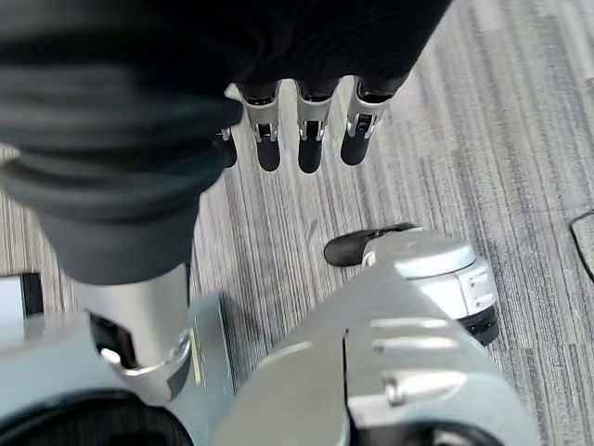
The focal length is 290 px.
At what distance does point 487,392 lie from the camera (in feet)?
0.257

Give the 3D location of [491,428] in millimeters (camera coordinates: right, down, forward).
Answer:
(52, 47, 72)

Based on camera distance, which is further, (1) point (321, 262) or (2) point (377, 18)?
(1) point (321, 262)

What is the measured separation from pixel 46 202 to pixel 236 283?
1.959ft

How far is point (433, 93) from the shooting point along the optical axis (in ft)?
1.902

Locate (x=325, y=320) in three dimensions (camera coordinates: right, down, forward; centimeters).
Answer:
(1.7, 3.4, 11.9)

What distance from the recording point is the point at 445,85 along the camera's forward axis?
576 millimetres

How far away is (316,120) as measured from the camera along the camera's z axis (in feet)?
0.512

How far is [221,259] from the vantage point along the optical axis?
643mm

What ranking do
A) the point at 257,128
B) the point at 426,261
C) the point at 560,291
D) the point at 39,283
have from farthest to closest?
the point at 39,283, the point at 560,291, the point at 426,261, the point at 257,128

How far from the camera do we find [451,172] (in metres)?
0.564

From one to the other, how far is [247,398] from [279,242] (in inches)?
21.89

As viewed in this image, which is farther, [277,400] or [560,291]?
[560,291]

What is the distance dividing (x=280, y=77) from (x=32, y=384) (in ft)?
1.176

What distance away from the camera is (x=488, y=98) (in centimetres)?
56.0

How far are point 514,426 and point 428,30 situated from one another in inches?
4.14

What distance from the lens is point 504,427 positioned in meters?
0.074

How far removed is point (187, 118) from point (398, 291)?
121mm

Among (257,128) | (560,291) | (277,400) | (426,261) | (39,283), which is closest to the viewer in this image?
(277,400)

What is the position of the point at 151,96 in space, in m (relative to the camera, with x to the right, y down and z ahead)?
(-0.021, -0.022, 0.047)

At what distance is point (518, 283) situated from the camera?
0.529 m

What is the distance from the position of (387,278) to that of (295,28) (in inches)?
5.42

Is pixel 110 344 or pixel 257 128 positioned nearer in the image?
pixel 110 344
